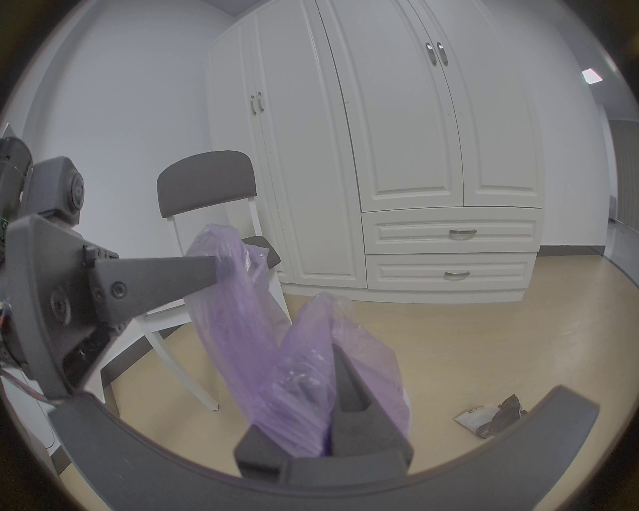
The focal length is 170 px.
<question>Depth-wise, point (x=422, y=396) or point (x=283, y=293): which comes first?</question>
<answer>point (x=422, y=396)</answer>
<question>How far is point (x=342, y=144) away from point (x=422, y=396)?</question>
<answer>34.9 inches</answer>
<question>Is it point (x=302, y=256) or point (x=299, y=152) that's closer to the camera?</question>
<answer>point (x=299, y=152)</answer>
<question>Please tell me the depth of point (x=251, y=146) as seen from the camera.</question>
<answer>29.0 inches</answer>
<question>Q: distance between point (x=251, y=146) and point (x=171, y=339)?</question>
<answer>44.5 inches</answer>
<question>Please verify whether the lens is less than 10 inches from point (x=171, y=339). True or false?</question>
<answer>false</answer>
